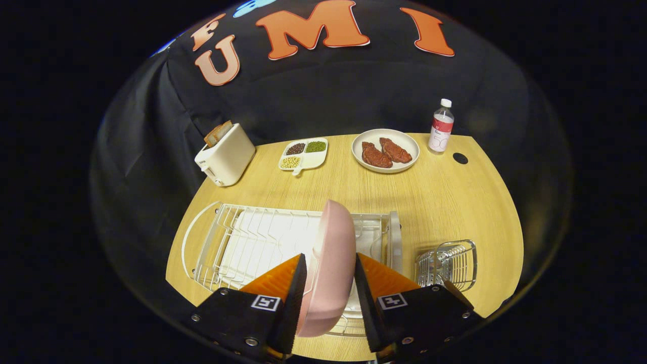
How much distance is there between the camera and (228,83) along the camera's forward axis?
0.448 metres

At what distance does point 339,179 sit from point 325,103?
0.330 meters

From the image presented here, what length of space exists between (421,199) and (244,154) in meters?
0.554

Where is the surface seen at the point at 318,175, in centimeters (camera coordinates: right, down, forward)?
(-2.8, -3.9, 43.4)

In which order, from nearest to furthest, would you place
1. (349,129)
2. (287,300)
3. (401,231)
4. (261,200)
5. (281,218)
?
(287,300)
(401,231)
(281,218)
(261,200)
(349,129)

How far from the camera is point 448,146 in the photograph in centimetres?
40.6

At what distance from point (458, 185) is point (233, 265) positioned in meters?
0.582

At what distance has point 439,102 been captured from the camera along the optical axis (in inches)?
15.33

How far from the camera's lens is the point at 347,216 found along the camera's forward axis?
0.131 m

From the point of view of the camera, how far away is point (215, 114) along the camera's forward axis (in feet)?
1.937

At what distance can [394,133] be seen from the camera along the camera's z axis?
458 mm

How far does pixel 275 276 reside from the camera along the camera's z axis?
9.8 centimetres

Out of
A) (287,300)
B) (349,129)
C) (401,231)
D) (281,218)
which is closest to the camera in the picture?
(287,300)

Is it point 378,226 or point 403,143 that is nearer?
point 378,226

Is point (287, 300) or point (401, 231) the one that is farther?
point (401, 231)

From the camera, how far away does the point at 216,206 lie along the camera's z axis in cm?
44.2

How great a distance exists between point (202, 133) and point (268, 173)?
0.628 m

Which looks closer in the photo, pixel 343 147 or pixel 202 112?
pixel 343 147

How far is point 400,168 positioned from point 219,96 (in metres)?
0.794

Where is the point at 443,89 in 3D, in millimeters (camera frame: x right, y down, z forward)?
(376, -375, 342)

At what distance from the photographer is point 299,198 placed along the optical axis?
39.4cm

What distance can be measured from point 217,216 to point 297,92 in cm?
51.1

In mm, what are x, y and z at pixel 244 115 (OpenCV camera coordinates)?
(-370, -370, 590)
